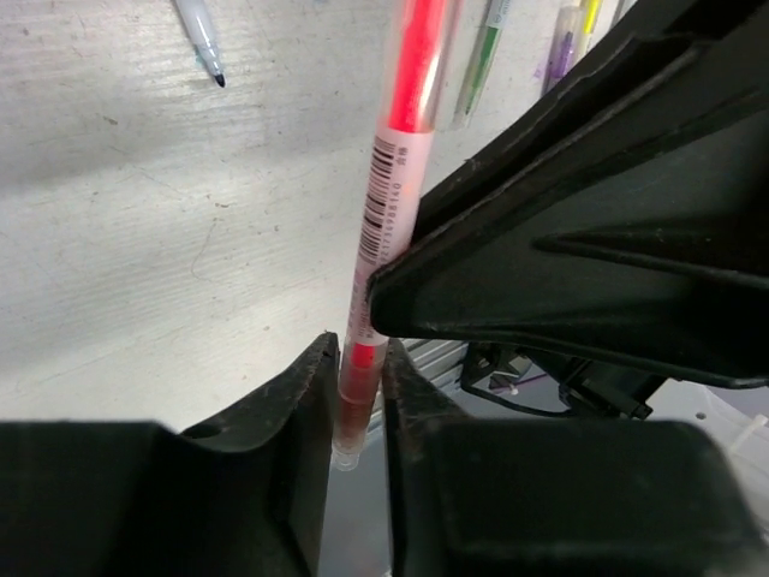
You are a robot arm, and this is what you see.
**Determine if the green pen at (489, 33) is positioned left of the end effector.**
no

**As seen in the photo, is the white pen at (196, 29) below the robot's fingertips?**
no

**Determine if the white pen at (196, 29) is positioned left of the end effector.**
yes

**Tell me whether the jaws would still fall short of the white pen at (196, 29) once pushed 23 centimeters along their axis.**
no

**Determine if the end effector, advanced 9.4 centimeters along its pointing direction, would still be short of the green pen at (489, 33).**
yes

